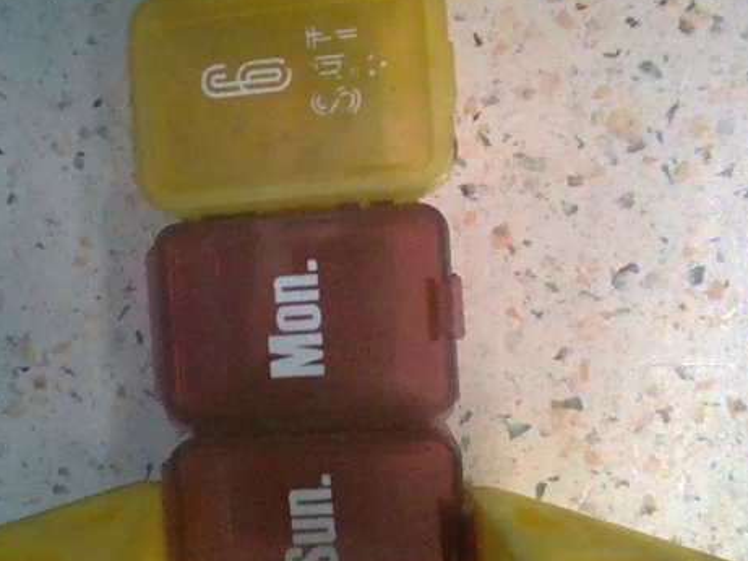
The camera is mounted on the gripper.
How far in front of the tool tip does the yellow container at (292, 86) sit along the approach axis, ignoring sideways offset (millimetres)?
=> The yellow container at (292, 86) is 14 millimetres ahead.
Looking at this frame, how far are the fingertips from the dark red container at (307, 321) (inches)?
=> 1.3 inches.
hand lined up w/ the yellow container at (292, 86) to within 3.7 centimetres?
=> No.
